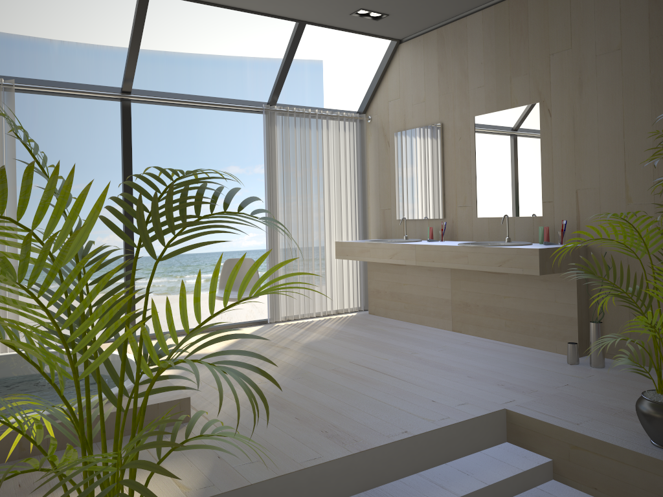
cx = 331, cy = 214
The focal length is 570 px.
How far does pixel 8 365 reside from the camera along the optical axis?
3769mm

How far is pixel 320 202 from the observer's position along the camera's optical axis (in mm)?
5779

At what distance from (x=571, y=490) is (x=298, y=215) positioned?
3.58 m

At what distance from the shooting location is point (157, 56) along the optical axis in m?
15.0

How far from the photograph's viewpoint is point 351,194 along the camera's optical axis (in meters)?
6.01

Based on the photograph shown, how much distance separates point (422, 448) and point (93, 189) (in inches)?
528

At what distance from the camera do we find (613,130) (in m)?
3.86

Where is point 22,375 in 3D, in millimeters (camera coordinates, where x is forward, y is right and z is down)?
(3770, -2034, 1063)

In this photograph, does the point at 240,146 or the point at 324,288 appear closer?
the point at 324,288

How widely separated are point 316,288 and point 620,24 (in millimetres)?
3473

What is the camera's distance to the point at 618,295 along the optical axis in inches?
97.7

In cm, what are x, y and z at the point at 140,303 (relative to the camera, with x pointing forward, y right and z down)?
(1476, -491, 231)

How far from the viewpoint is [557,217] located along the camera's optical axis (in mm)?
4231

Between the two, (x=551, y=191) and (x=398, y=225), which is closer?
(x=551, y=191)

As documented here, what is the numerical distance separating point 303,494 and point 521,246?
2386 mm

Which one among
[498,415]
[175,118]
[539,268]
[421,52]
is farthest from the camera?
[175,118]

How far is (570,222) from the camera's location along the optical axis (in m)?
4.14

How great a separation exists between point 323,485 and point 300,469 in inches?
5.3

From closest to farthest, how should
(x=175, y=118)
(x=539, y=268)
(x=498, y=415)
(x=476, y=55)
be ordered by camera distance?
(x=498, y=415), (x=539, y=268), (x=476, y=55), (x=175, y=118)

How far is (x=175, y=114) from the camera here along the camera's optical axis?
1518 centimetres

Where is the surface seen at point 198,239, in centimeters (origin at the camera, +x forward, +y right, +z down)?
(1533, -356, 67)

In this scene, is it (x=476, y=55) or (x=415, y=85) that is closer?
(x=476, y=55)

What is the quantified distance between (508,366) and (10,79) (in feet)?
13.5
